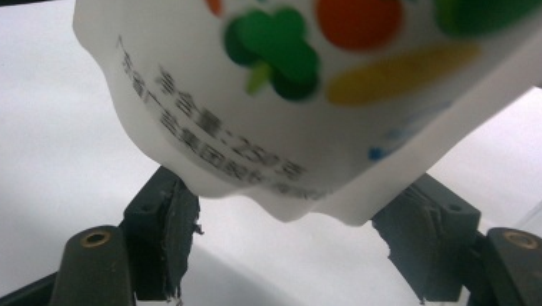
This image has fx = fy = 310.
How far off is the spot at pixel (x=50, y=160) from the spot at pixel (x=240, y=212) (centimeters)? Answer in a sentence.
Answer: The segment joining the spot at pixel (x=240, y=212) and the spot at pixel (x=50, y=160) has a length of 11.2 cm.
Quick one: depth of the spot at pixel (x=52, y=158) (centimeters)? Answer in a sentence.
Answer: The z-distance from the camera to the spot at pixel (x=52, y=158) is 17.2 cm.
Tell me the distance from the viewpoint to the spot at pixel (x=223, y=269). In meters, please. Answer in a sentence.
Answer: From the viewpoint of this photo, the spot at pixel (x=223, y=269) is 0.139 m away.
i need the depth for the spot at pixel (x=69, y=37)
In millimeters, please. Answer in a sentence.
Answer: The depth of the spot at pixel (x=69, y=37) is 289 mm.
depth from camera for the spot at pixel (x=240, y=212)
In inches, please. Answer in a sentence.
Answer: In this image, the depth of the spot at pixel (x=240, y=212) is roughly 6.5 in.
